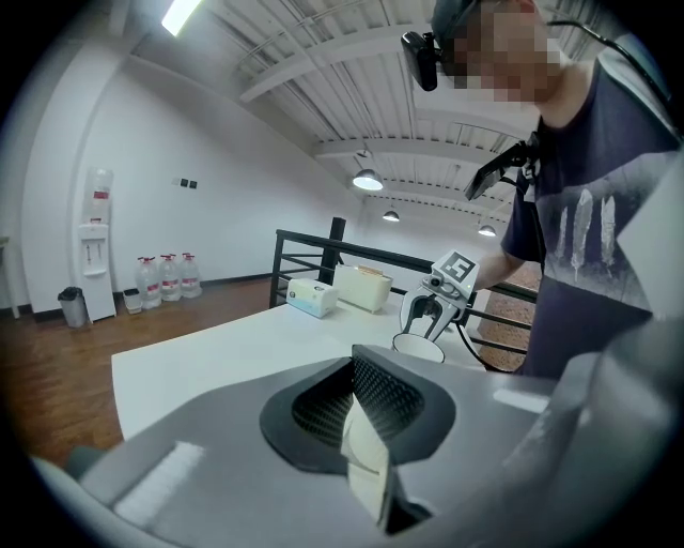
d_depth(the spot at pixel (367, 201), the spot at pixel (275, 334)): 3.90 metres.
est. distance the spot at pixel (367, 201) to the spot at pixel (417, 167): 1.77 metres.
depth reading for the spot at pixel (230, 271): 2.10 metres.
